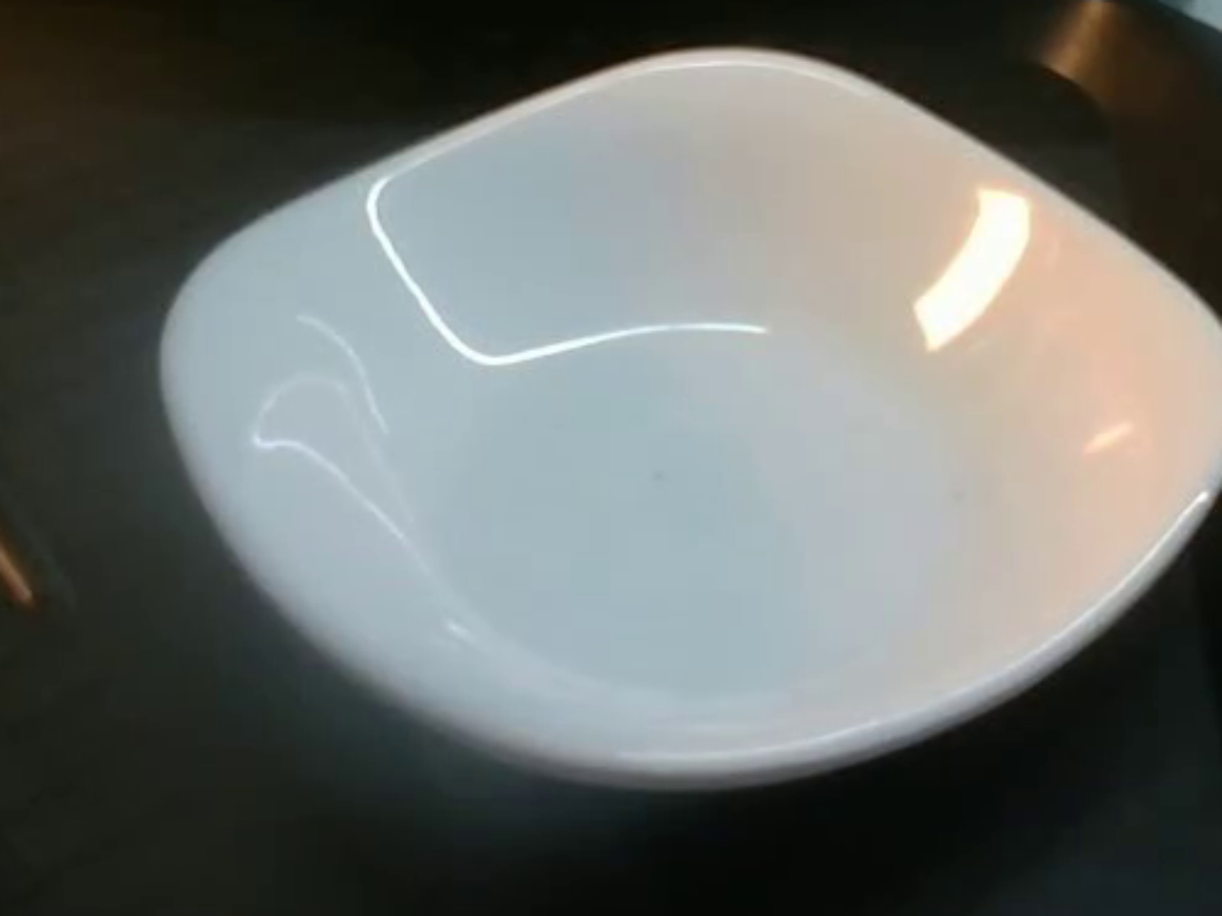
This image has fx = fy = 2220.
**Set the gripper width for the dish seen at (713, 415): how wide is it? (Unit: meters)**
Just about 0.124m.

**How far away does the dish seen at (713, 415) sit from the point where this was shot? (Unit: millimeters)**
The dish seen at (713, 415) sits about 319mm away.

